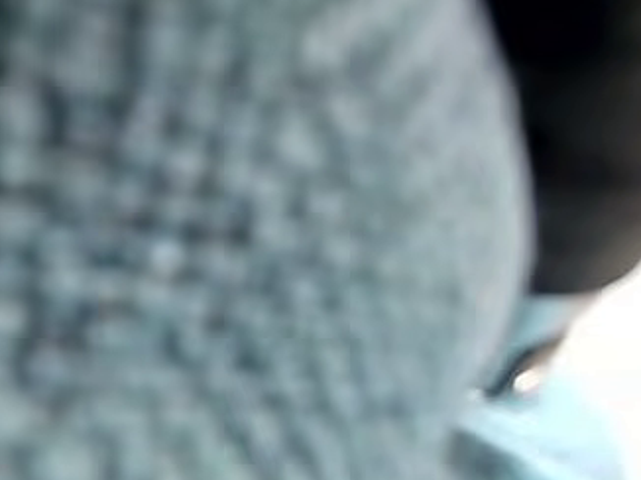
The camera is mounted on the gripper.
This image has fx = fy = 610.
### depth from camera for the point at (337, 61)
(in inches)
1.7

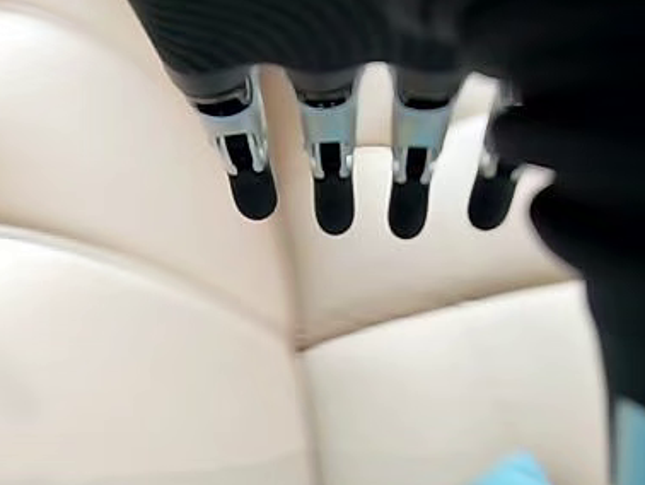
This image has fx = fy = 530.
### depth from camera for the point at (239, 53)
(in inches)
3.6

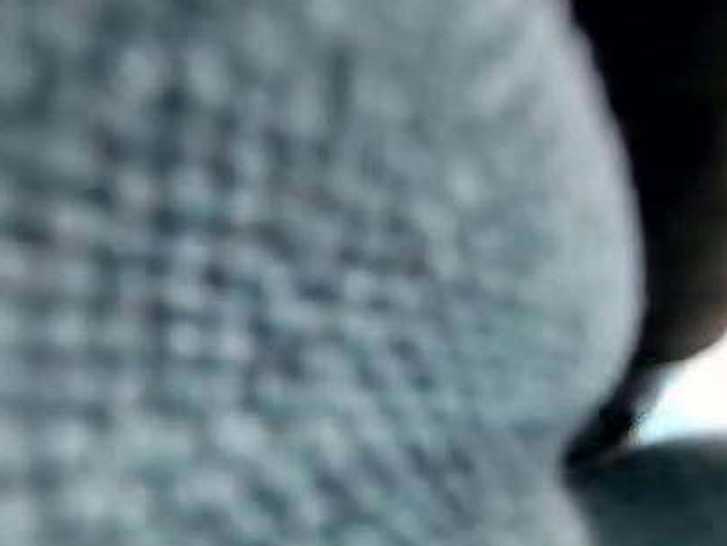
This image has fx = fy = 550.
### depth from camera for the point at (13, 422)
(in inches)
1.8

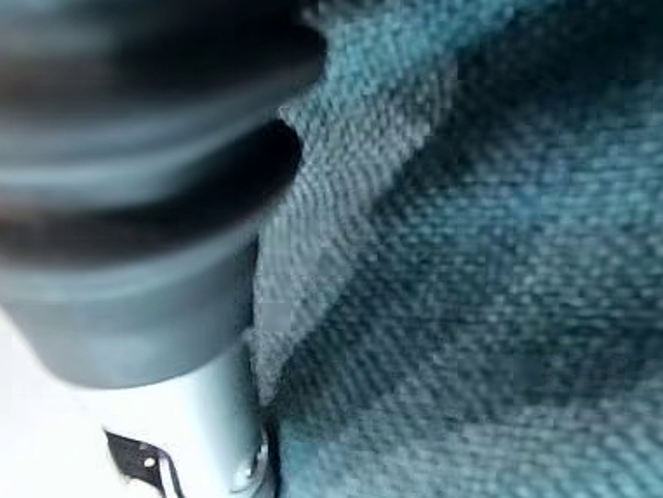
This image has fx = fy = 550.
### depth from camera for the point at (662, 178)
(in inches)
3.2

